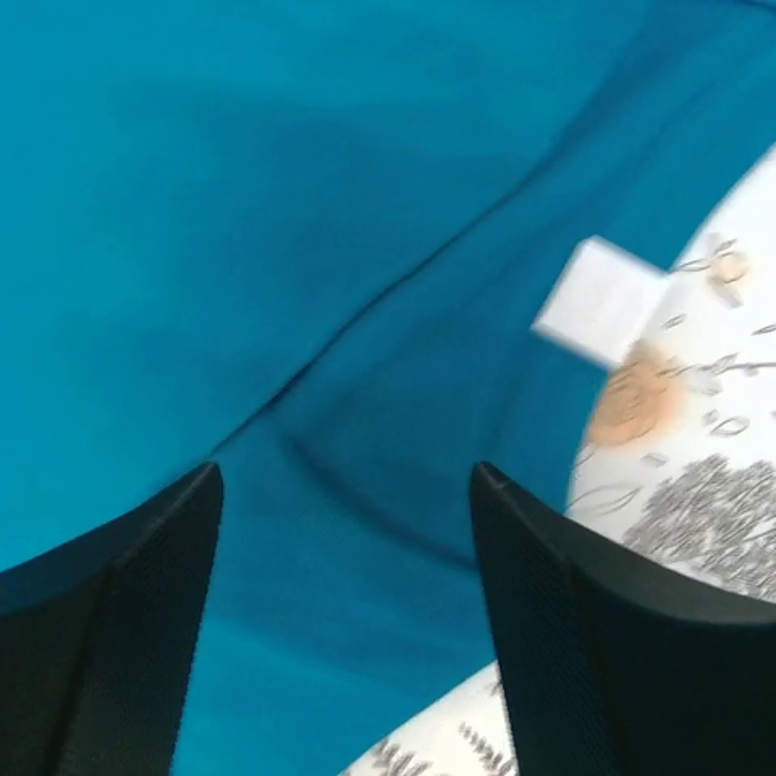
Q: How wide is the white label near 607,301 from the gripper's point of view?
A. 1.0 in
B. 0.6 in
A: A
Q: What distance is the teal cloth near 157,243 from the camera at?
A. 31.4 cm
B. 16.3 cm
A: B
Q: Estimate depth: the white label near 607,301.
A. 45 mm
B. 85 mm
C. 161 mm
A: C
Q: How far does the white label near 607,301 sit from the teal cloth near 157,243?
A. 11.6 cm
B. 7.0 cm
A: A
